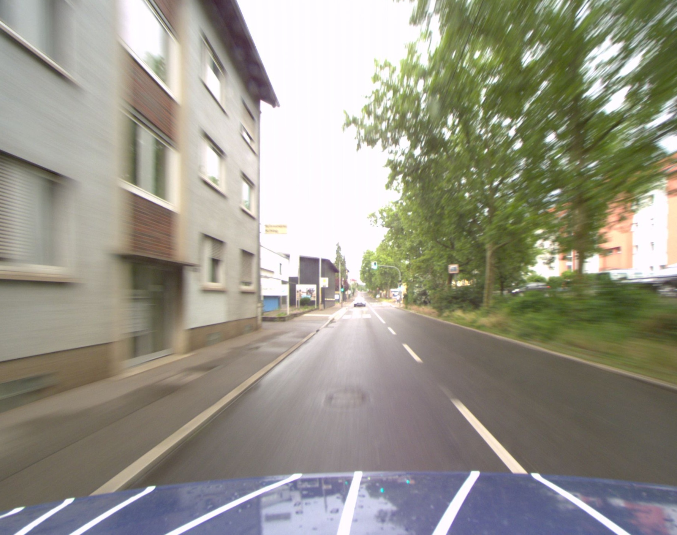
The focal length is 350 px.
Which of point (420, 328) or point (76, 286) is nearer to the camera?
point (76, 286)

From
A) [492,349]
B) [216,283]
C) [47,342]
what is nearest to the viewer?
[47,342]

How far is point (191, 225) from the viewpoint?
9527mm

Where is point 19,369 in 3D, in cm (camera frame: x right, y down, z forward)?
(-419, 137, 473)

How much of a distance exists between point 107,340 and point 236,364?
2796 mm

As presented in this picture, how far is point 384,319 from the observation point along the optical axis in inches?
883

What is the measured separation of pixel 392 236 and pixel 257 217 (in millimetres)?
29111

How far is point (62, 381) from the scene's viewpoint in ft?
17.6

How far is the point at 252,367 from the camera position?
793cm

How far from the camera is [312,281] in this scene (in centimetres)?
3890

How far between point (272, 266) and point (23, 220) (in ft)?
77.3

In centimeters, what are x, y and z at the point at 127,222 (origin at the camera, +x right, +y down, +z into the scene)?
(-414, -86, 724)

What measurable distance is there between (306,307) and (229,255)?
70.0 feet

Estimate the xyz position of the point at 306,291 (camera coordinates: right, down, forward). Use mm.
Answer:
(-3205, 2607, 36034)

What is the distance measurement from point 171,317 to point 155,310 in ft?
3.49

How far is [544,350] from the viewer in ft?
28.1

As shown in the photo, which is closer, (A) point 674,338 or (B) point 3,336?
(B) point 3,336

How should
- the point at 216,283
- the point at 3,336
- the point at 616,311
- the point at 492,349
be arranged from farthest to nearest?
the point at 216,283
the point at 492,349
the point at 616,311
the point at 3,336

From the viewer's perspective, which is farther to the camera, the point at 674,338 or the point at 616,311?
the point at 616,311

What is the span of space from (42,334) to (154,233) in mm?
3454

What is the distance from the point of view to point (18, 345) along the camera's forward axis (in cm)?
473

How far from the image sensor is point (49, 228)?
18.1ft

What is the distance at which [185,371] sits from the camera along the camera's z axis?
24.8 ft
